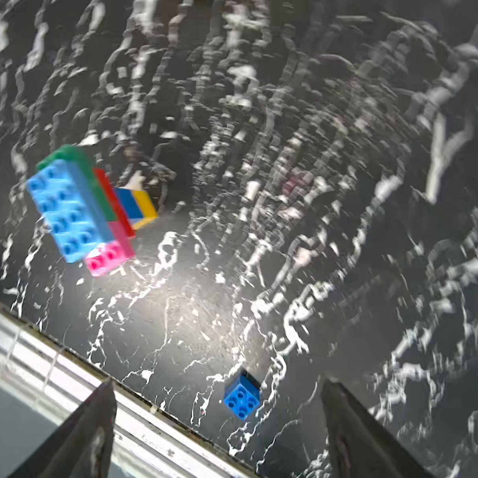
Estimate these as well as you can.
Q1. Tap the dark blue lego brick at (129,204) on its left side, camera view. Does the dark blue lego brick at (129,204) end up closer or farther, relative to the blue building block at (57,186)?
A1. farther

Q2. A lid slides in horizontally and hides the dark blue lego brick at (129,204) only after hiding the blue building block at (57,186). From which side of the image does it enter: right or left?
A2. left

